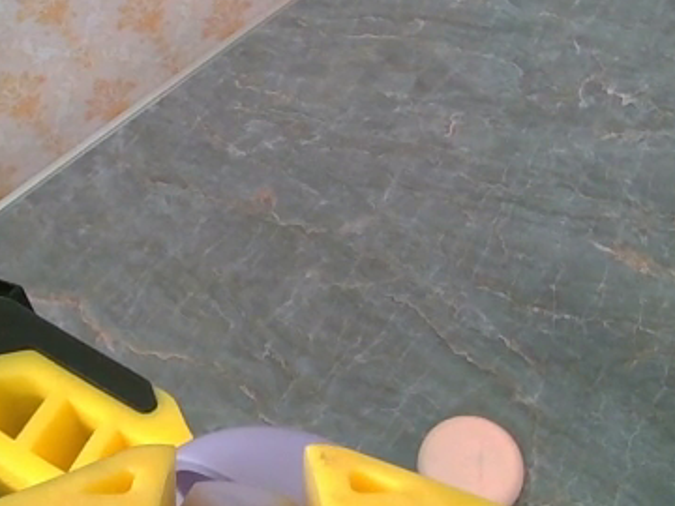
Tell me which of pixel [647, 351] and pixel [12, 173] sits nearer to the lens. Pixel [647, 351].
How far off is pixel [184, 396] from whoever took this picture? 17.6 inches.
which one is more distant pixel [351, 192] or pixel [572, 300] Pixel [351, 192].
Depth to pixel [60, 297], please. 20.5 inches.
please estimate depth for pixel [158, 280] 20.0 inches.
